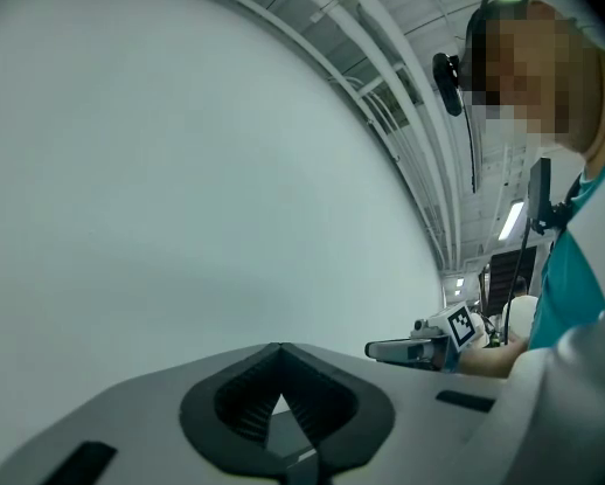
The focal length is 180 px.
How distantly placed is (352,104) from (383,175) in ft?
1.731

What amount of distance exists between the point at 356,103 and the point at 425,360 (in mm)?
1370

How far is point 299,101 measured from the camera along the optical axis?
546mm

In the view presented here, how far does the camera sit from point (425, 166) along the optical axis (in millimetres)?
1448

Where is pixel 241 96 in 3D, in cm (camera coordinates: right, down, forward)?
(-13.1, -34.7, 33.7)

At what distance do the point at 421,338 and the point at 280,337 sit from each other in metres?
0.251

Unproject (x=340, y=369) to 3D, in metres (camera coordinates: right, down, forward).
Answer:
(0.020, 0.062, 0.074)

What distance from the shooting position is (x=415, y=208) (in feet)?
6.104

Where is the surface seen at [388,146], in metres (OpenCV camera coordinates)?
(0.661, -0.729, 1.228)

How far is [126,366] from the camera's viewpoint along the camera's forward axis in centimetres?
10.5

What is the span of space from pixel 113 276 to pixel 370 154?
1178 mm

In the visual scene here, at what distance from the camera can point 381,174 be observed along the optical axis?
1026 millimetres

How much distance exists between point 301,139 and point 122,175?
1.467 feet

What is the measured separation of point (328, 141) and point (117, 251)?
0.673 meters

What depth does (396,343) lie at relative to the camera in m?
0.230

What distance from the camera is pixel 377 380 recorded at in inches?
2.46

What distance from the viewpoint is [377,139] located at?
1.303m

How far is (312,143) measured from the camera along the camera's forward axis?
513 mm
